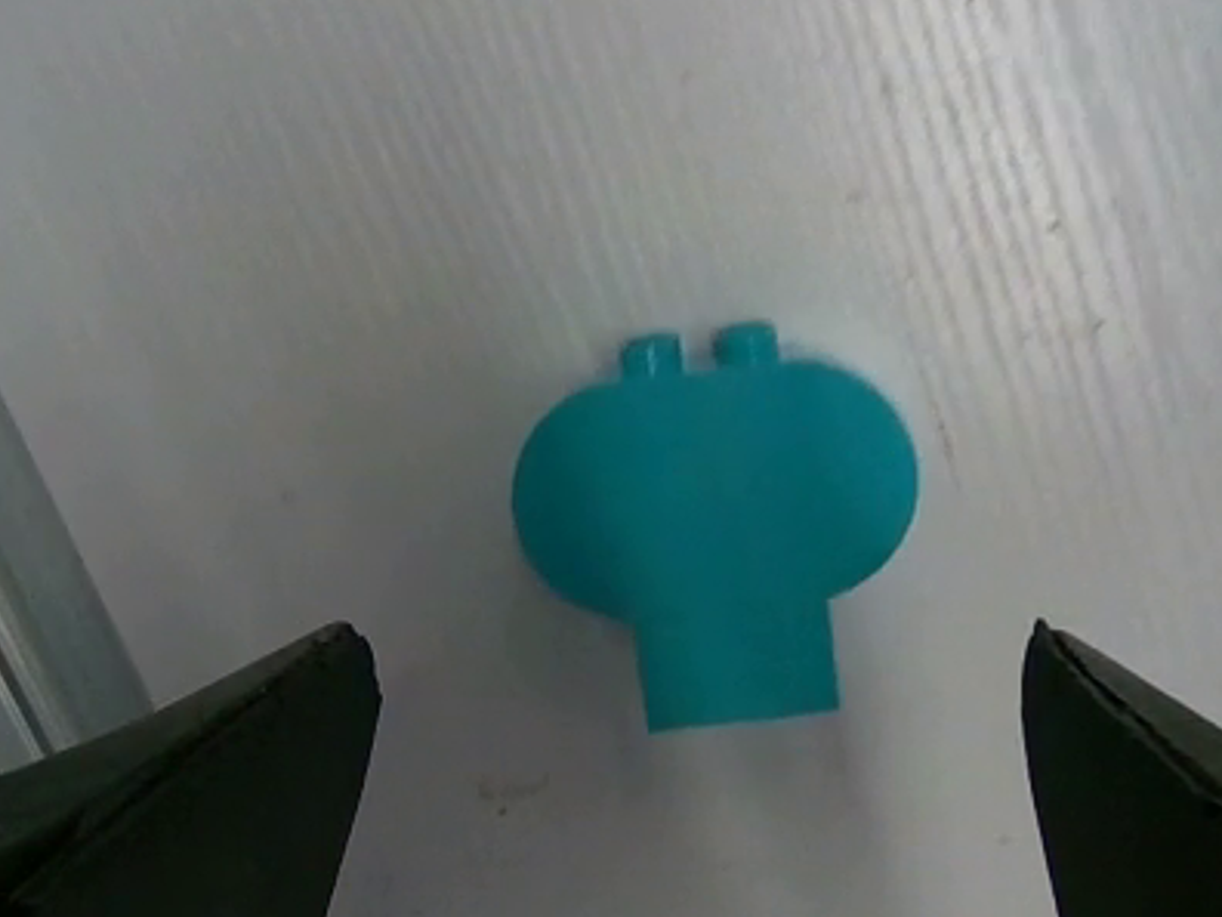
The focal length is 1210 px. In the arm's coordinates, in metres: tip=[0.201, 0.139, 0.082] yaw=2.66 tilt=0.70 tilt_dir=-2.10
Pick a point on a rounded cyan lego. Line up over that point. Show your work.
Rounded cyan lego: pixel (717, 510)
Spot straight below the gripper: (697, 575)
Error right in the image: about 0.003 m
Error up in the image: about 0.011 m
Image right, in the arm's axes = (cos(yaw), sin(yaw)) = (cos(2.66), sin(2.66)) = (-0.886, 0.463)
Image up, in the arm's axes = (-sin(yaw), cos(yaw)) = (-0.463, -0.886)
Move = error right * image right + error up * image up = 0.003 * (-0.886, 0.463) + 0.011 * (-0.463, -0.886) = (-0.008, -0.008) m
Target = tip + move = (0.201, 0.139) + (-0.008, -0.008) = (0.193, 0.131) m
Length of the move = sqrt((-0.008)^2 + (-0.008)^2) = 0.011 m
Lined up before moving (within 0.02 m)? 0.011 < 0.02, so yes
